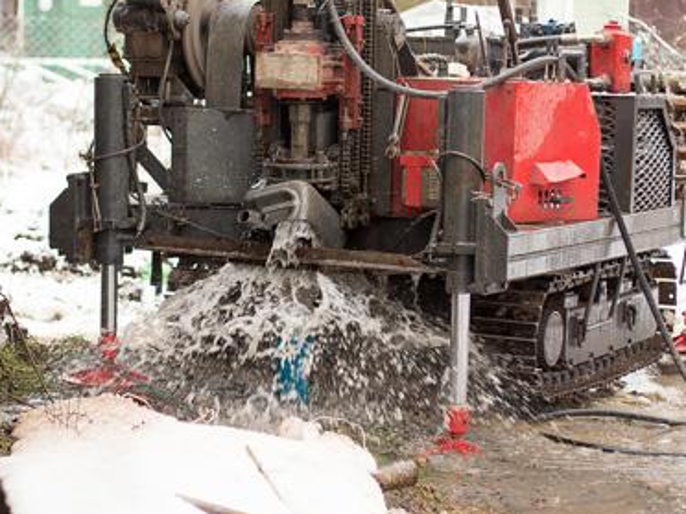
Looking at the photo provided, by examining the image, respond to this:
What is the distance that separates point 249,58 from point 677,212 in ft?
8.93

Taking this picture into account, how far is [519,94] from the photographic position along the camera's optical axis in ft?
26.1

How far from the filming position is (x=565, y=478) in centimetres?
733

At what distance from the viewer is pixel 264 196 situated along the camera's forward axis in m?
8.06

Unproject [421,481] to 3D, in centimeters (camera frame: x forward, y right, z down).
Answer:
(694, 32, 92)

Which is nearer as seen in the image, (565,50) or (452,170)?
(452,170)

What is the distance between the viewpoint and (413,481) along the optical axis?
266 inches

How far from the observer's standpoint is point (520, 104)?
26.1ft

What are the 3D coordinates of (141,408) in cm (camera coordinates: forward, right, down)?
(614, -74, 55)

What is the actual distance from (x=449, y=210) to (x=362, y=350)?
92 centimetres

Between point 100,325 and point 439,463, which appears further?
point 100,325

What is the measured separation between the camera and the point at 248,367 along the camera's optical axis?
8166 millimetres

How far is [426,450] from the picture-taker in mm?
7541

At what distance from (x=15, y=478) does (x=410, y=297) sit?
388cm

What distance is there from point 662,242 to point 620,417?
1284mm

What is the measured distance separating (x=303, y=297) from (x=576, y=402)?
1.85 metres

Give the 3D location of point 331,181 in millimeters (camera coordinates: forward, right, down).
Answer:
(8327, -59, -371)

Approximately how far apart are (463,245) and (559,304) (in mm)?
1421

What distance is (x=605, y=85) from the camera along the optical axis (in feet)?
30.4

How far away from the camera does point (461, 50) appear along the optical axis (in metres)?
9.79

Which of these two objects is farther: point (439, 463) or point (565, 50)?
point (565, 50)
